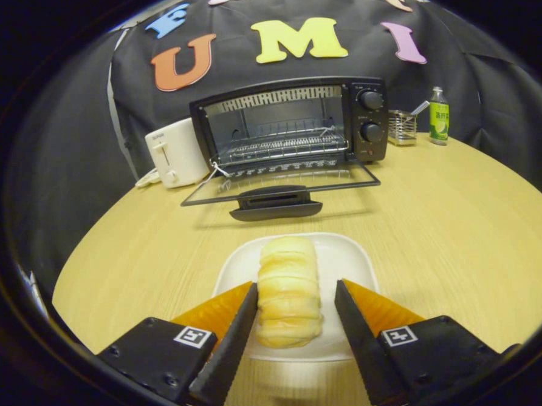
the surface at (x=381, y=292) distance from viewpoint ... 12.6 cm
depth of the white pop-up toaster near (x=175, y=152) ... 36.5 cm
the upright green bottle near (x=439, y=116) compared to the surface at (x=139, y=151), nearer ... the upright green bottle near (x=439, y=116)
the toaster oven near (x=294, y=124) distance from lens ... 48.0 cm
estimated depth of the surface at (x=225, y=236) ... 23.7 cm
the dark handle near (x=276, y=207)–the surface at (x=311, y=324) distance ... 15.1 cm
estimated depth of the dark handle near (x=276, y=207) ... 22.7 cm
